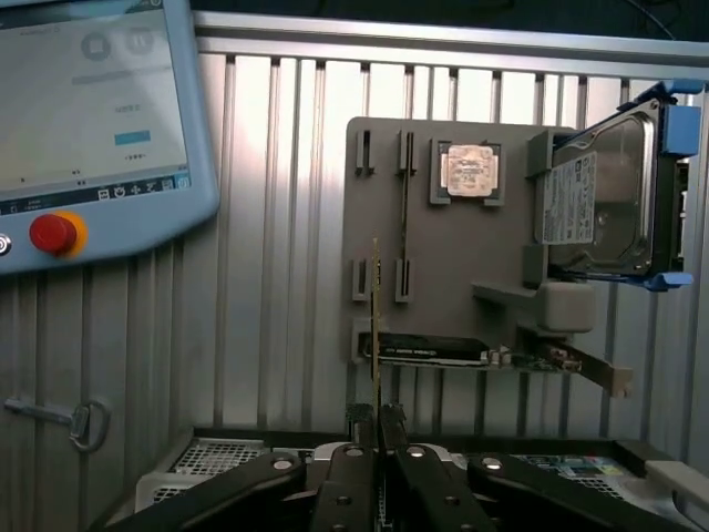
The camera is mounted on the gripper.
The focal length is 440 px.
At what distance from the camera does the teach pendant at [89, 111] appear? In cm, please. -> That's 35.1 centimeters.
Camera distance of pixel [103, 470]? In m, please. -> I'd say 0.386 meters.
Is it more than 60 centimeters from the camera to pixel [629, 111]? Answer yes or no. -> no
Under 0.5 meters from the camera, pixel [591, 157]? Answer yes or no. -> yes
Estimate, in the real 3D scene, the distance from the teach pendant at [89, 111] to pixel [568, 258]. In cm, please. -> Roughly 39.6 centimeters in a straight line.
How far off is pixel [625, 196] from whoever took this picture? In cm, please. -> Its depth is about 26.0 centimeters.
